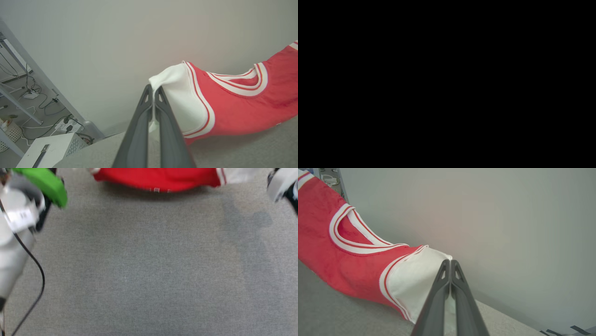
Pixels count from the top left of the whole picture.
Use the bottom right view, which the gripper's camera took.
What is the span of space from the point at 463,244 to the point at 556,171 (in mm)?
284

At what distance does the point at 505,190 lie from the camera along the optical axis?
0.928 ft

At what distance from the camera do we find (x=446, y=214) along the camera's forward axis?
39.2 cm

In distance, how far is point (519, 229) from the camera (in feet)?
1.030

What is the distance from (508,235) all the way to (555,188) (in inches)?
5.48

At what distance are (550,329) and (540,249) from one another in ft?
1.195

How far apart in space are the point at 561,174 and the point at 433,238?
38.7cm

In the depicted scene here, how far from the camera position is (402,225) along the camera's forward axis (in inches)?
20.59

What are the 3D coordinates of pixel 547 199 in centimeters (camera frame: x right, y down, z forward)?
(21.7, -11.2, 25.6)

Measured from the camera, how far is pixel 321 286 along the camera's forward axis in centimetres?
23.8

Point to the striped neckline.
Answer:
(352, 245)

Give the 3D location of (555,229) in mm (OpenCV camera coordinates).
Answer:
(251, -53, 277)

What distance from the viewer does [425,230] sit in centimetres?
47.5

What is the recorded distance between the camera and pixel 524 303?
1.434ft

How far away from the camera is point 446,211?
387mm

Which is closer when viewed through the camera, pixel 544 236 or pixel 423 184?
pixel 544 236

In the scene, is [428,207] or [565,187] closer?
[565,187]

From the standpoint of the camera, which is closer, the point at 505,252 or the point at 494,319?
the point at 494,319
